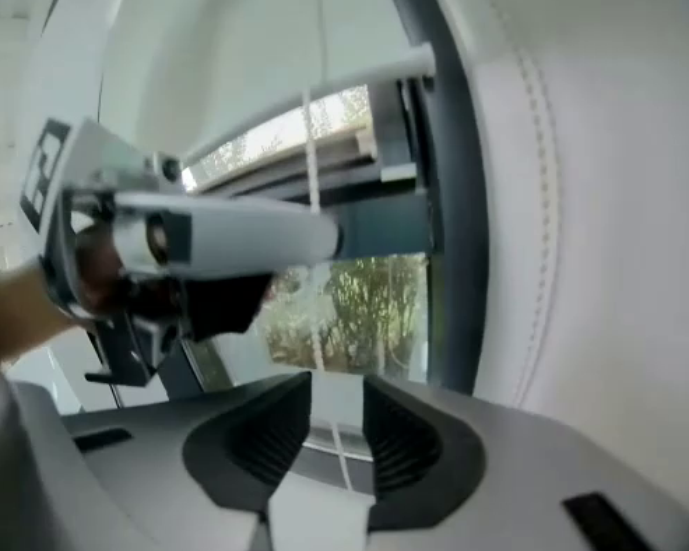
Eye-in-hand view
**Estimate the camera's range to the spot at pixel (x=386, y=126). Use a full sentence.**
The spot at pixel (x=386, y=126) sits 0.166 metres from the camera.

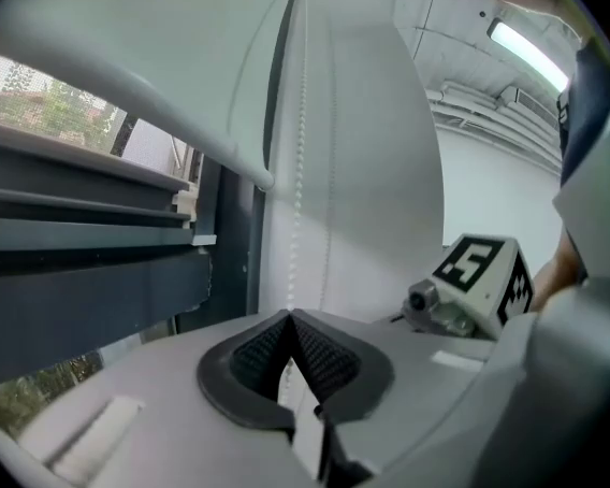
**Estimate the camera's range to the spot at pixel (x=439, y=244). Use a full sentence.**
The spot at pixel (x=439, y=244) sits 0.179 metres from the camera.

